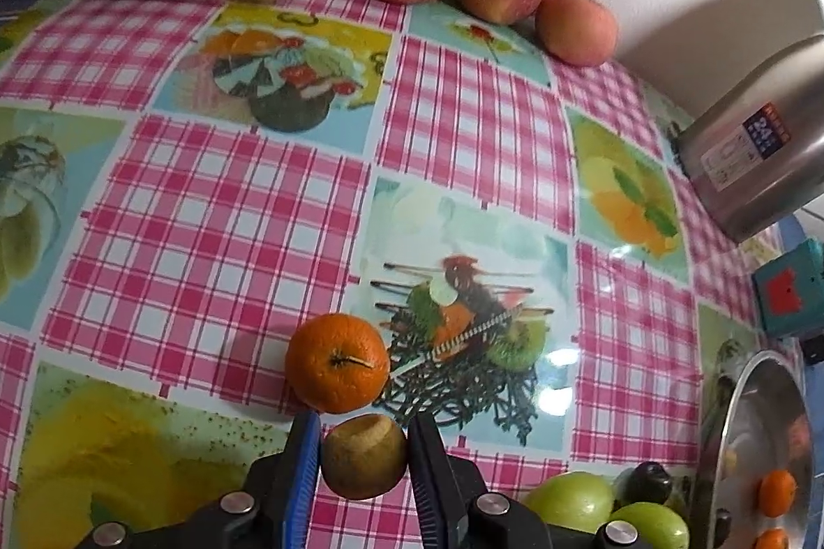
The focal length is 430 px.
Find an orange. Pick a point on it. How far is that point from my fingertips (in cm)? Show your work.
Where the fingertips would meet: pixel (358, 421), depth ≈ 13.1 cm
Orange: pixel (338, 373), depth ≈ 14.0 cm
Ahead = object depth - fingertip depth = 14.0 - 13.1 = 0.9 cm
Right of the fingertips ≈ -0.6 cm
Down from the fingertips ≈ -1.4 cm
Distance = √(ahead² + right² + down²) = √(0.9² + (-0.6)² + (-1.4)²) = 1.8 cm
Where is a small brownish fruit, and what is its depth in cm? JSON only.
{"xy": [364, 457], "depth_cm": 11.5}
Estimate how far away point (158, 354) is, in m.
0.15
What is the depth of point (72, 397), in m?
0.14
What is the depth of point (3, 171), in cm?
15.5
